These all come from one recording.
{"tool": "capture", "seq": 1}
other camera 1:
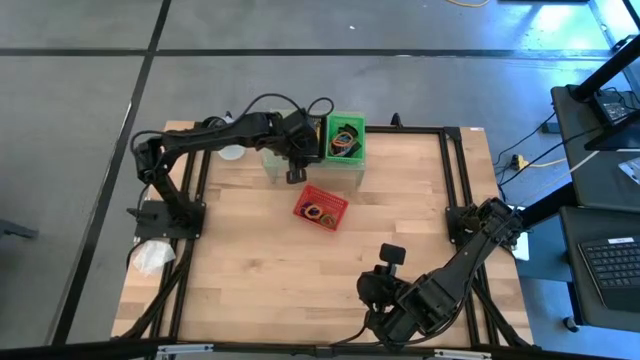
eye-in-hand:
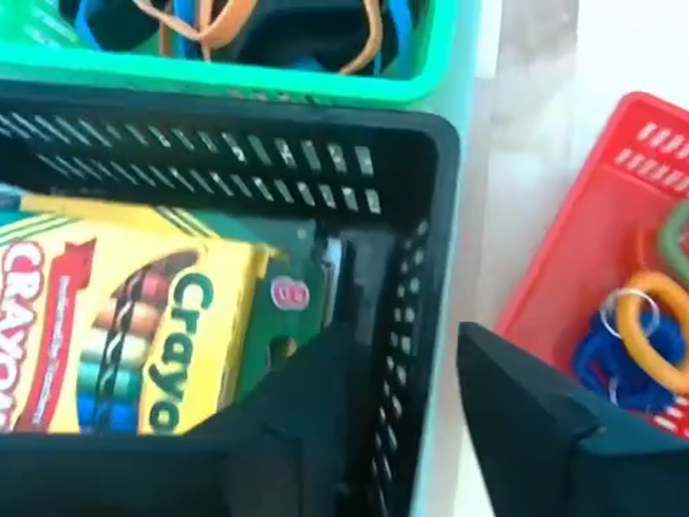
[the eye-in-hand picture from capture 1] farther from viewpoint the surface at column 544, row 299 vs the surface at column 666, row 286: the surface at column 544, row 299
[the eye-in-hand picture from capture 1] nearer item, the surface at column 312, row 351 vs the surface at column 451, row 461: the surface at column 312, row 351
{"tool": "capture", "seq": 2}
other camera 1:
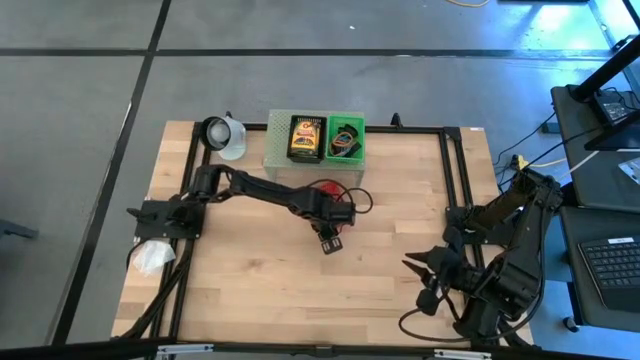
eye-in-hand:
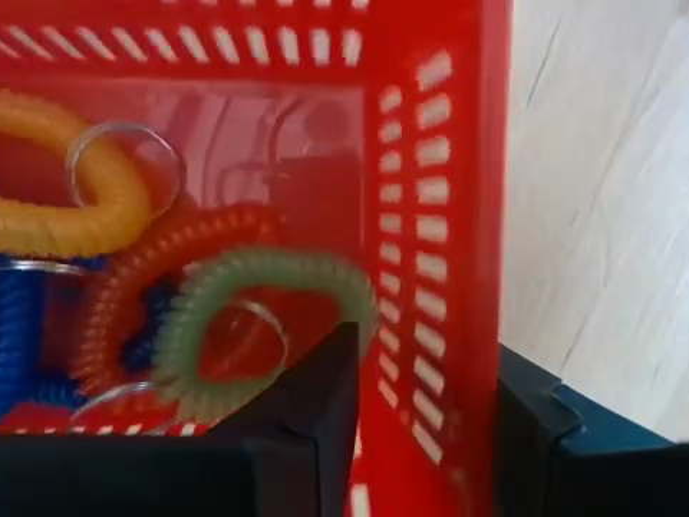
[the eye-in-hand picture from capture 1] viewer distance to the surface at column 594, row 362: 0.24 m
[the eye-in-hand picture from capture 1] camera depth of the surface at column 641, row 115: 0.23 m
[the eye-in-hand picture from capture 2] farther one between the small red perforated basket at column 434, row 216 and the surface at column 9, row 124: the surface at column 9, row 124
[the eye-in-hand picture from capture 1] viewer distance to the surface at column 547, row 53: 0.29 m
